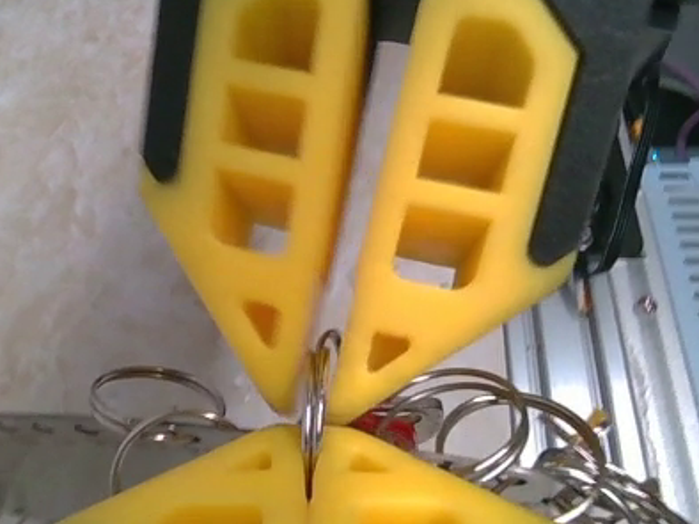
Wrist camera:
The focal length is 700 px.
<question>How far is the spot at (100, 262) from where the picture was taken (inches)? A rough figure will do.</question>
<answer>about 17 in</answer>
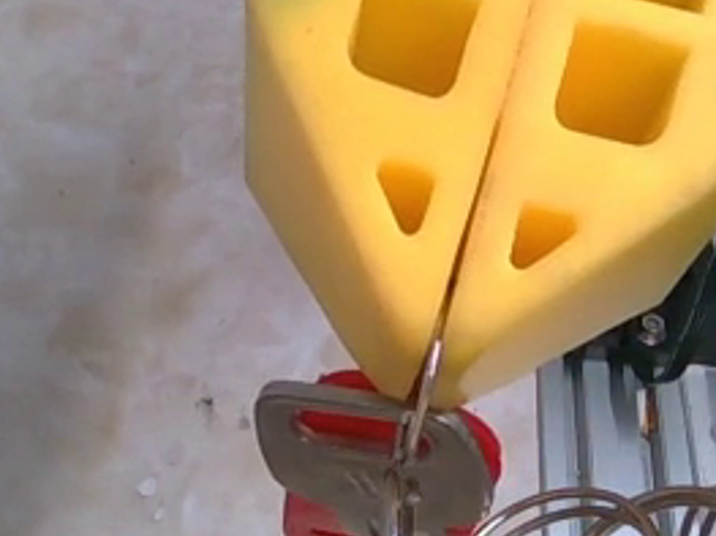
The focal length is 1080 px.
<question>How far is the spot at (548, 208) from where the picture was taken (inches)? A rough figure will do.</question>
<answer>about 4 in</answer>
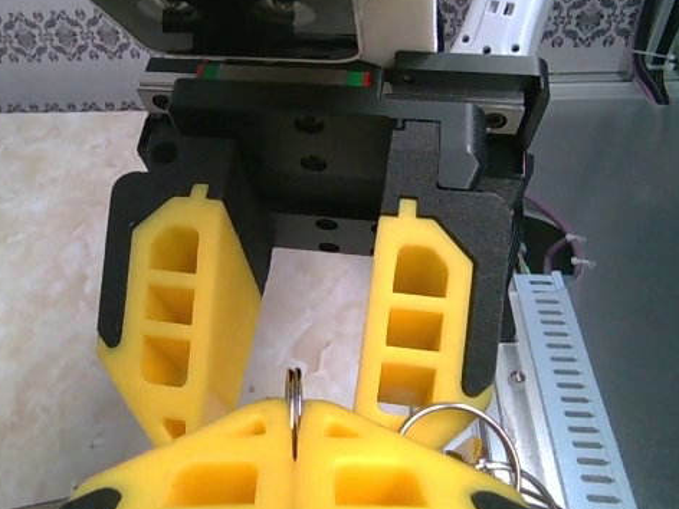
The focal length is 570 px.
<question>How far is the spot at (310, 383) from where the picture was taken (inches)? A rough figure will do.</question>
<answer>about 16 in</answer>
